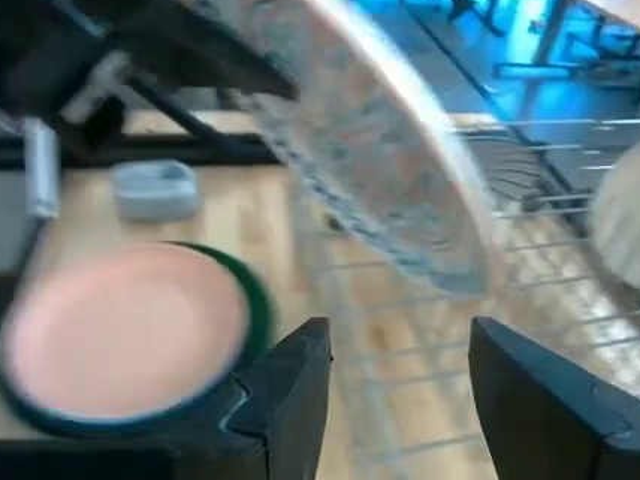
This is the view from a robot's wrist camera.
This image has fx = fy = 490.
[request] remaining fingertip advance to the pink plate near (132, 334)?
(A) 49.3 cm (B) 19.0 cm (C) 30.6 cm (D) 79.6 cm
[reply] (C) 30.6 cm
[request] Which way, and how far, should the hand shift sideways to be centered on the pink plate?
(A) 23.6 cm right (B) 23.6 cm left
[reply] (B) 23.6 cm left
